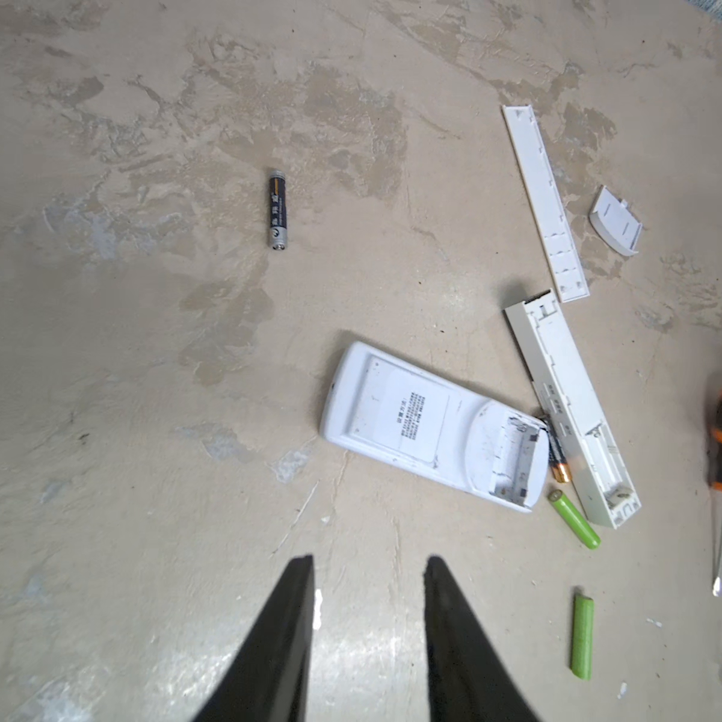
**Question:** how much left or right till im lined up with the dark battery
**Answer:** Left 0.047 metres

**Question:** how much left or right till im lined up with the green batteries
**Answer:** Right 0.140 metres

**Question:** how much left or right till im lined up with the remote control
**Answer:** Right 0.017 metres

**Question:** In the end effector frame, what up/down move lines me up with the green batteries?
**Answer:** Down 0.181 metres

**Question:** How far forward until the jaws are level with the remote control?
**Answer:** 0.128 metres

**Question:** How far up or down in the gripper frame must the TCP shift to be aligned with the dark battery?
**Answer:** Up 0.049 metres

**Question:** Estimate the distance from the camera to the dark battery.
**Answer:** 0.231 metres

